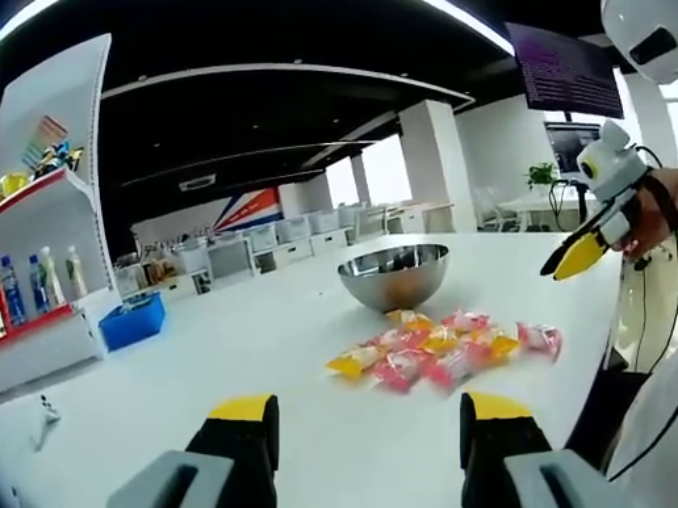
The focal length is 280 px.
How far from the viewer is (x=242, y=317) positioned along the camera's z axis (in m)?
0.649

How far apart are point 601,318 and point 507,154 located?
16.241ft

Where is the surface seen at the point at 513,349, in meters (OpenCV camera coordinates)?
(0.198, 0.110, 0.258)

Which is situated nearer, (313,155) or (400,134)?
(400,134)

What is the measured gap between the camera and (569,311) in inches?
11.10

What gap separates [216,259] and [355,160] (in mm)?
4070

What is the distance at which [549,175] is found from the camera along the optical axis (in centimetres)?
216.7

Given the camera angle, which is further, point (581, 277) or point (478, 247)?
point (478, 247)

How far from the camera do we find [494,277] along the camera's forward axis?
50.3 cm

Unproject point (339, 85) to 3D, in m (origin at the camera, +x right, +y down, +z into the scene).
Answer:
(-0.046, -2.355, 3.378)

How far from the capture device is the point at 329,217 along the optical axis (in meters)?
2.926

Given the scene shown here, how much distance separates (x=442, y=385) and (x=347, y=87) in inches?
160.41

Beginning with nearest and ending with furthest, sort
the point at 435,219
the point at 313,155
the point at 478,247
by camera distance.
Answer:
the point at 478,247
the point at 435,219
the point at 313,155

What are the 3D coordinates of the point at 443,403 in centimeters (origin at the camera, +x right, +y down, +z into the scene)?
(9.5, 14.1, 21.9)

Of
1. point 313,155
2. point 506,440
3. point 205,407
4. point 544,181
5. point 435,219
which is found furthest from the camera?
point 313,155

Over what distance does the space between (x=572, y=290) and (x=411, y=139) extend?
4.628m

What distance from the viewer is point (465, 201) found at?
13.887 ft

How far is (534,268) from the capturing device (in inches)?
19.05

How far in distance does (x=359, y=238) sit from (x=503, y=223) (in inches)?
60.91

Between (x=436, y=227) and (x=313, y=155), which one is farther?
(x=313, y=155)

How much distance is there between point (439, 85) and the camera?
11.651 feet

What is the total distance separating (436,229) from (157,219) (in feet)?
19.786

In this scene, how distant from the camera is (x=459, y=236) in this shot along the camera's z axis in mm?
1048
